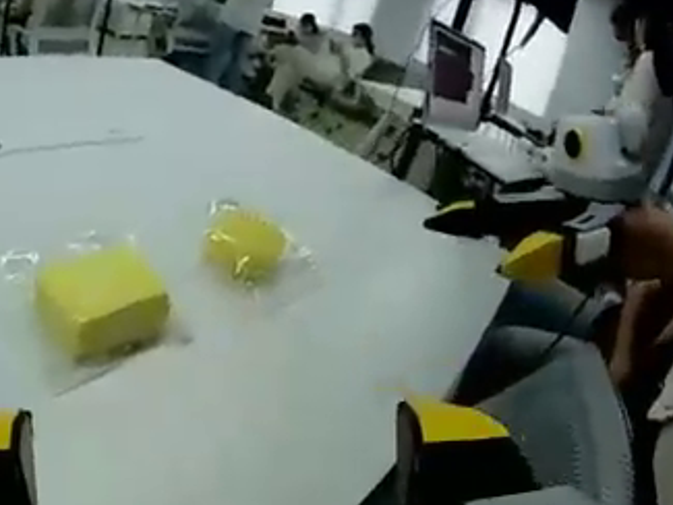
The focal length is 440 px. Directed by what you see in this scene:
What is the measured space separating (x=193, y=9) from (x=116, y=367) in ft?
13.239

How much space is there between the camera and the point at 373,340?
431 mm

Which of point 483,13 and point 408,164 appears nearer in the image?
point 408,164

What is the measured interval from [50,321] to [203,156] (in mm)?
443

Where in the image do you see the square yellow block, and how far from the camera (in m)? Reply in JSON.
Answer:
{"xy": [100, 299], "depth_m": 0.277}

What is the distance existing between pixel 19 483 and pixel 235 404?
247 mm

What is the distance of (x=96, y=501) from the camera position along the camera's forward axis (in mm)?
195

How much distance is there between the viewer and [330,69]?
3890 mm

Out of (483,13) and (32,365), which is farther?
(483,13)

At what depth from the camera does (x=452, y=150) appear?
2.960 feet

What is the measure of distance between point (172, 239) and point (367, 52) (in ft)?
13.100

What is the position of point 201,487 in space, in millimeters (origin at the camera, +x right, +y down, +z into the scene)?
(-73, 148, 236)

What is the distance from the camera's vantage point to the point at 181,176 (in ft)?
1.868

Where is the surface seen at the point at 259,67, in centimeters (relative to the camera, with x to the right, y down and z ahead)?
(-73.2, -191.4, 421.7)

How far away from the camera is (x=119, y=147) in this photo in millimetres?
576

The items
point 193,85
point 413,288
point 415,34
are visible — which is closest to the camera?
point 413,288

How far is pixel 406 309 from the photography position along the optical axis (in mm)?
500

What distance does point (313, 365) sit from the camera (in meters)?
0.370
